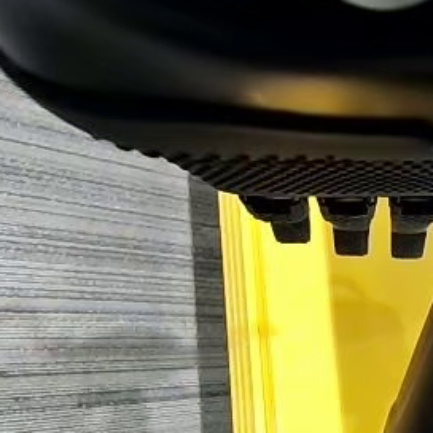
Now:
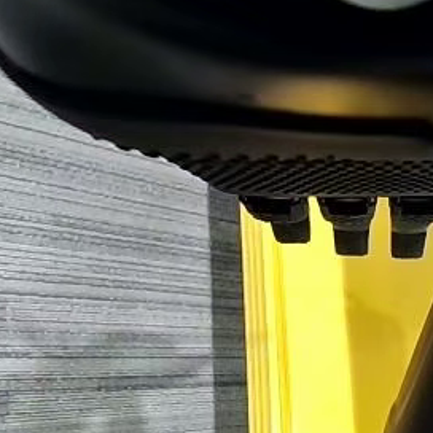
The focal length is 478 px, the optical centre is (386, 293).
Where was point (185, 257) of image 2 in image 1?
[167, 265]
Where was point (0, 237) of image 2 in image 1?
out of view
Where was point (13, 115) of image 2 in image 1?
out of view
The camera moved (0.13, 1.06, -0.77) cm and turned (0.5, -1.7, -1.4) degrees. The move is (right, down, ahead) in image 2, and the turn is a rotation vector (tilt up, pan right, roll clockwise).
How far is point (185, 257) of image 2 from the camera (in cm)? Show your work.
In image 1: (167, 265)
Lens distortion: small
With the camera's turn undone = (167, 265) rotated by (-0.5, 1.7, 1.4) degrees = (185, 264)
Shift in y = 264 − 257 = 7 px, too small to triangulate
Estimated depth ≈ 58.6 cm
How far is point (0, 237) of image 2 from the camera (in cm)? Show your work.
In image 1: out of view, so can't triangulate
Estimated depth ≈ 48.0 cm
